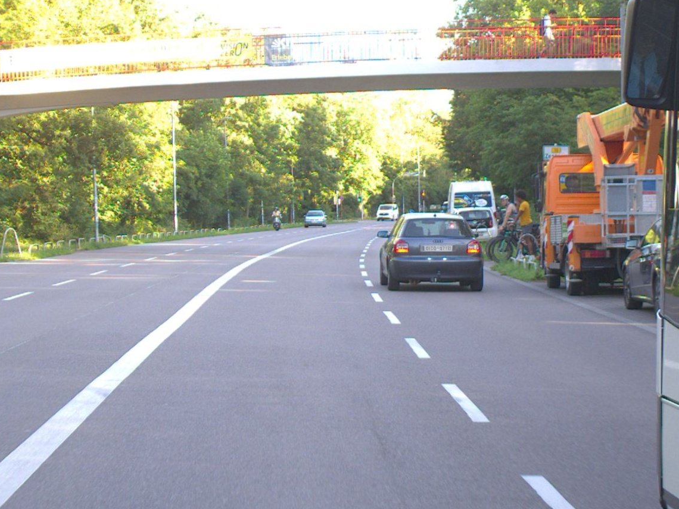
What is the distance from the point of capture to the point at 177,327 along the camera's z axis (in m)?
24.7

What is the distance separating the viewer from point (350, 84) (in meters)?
65.6

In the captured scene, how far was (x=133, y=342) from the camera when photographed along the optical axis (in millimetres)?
22169

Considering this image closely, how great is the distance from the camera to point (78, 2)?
255 ft

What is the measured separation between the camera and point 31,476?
1129 cm

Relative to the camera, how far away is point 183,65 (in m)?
64.4

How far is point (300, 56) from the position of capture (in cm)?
6449

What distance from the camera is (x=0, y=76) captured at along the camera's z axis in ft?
211

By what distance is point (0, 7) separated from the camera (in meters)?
73.5
